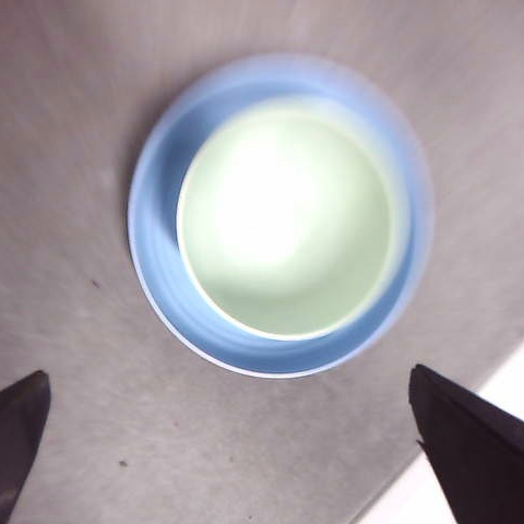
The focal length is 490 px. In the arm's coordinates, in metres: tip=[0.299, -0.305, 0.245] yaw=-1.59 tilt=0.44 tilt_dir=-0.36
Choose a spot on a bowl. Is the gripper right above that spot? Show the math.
Bowl: at (284, 224)
Spot straight below the gripper: (186, 324)
Error right in the image ~ 0.069 m
Error up in the image ~ 0.068 m
Image right, in the arm's axes = (cos(yaw), sin(yaw)) = (cos(-1.59), sin(-1.59)) = (-0.019, -1.000)
Image up, in the arm's axes = (-sin(yaw), cos(yaw)) = (1.000, -0.019)
Move = error right * image right + error up * image up = 0.069 * (-0.019, -1.000) + 0.068 * (1.000, -0.019) = (0.067, -0.070) m
New position = tip + move = (0.299, -0.305) + (0.067, -0.070) = (0.366, -0.375) m
Distance to move = sqrt(0.067**2 + (-0.070)**2) = 0.097 m
Lined up (within 0.02 m)? 0.097 >= 0.02, so no
